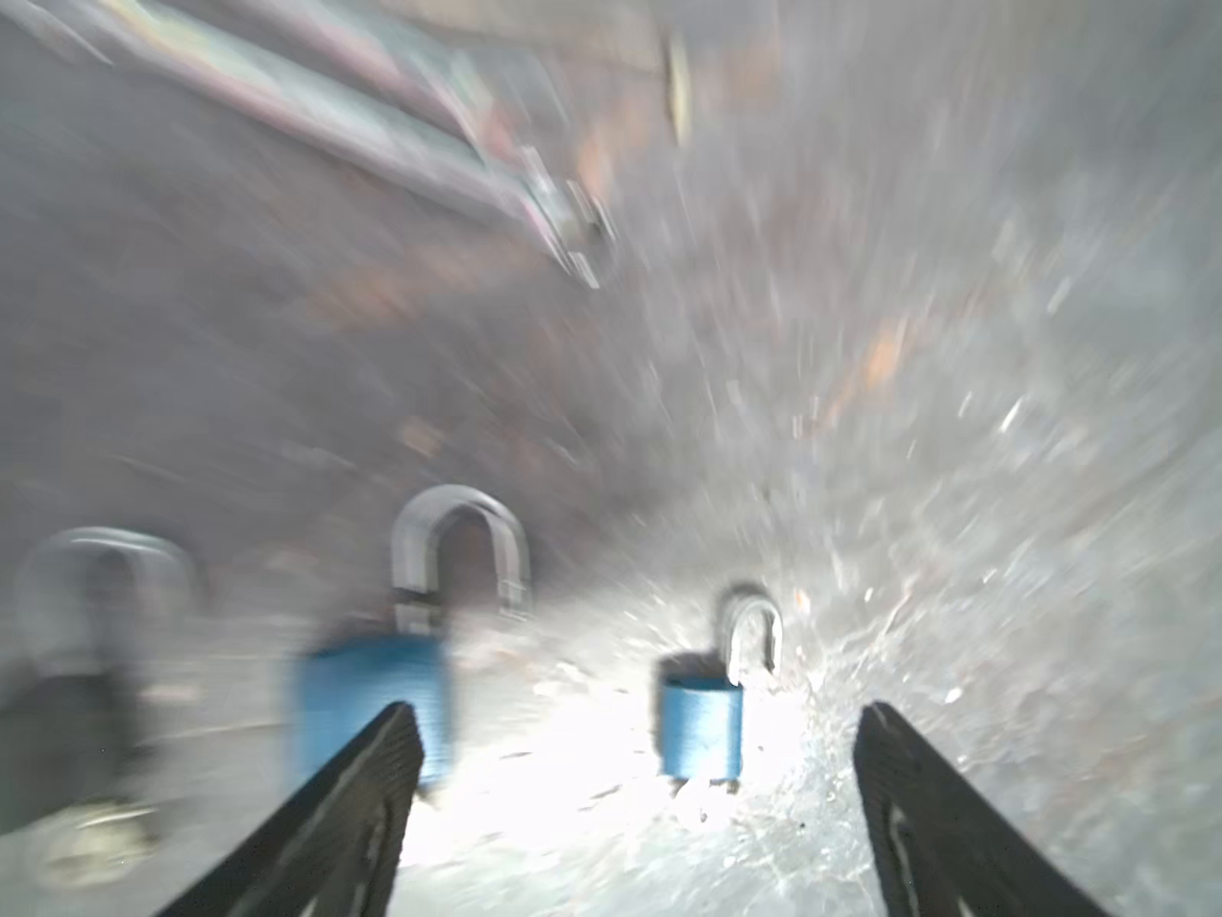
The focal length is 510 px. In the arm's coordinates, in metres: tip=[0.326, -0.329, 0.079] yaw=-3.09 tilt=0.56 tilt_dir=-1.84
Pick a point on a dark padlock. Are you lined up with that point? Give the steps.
Dark padlock: pixel (50, 715)
Spot straight below the gripper: (587, 634)
Gap right in the image ≈ -0.133 m
Gap up in the image ≈ -0.009 m
Image right, in the arm's axes = (cos(yaw), sin(yaw)) = (cos(-3.09), sin(-3.09)) = (-0.999, -0.052)
Image up, in the arm's axes = (-sin(yaw), cos(yaw)) = (0.052, -0.999)
Move = gap right × image right + gap up × image up = -0.133 × (-0.999, -0.052) + (-0.009) × (0.052, -0.999) = (0.132, 0.016) m
Goal = tip + move = (0.326, -0.329) + (0.132, 0.016) = (0.458, -0.313) m
Length of the move = √(0.132² + 0.016²) = 0.133 m
Lined up (within 0.02 m)? 0.133 ≥ 0.02, so no
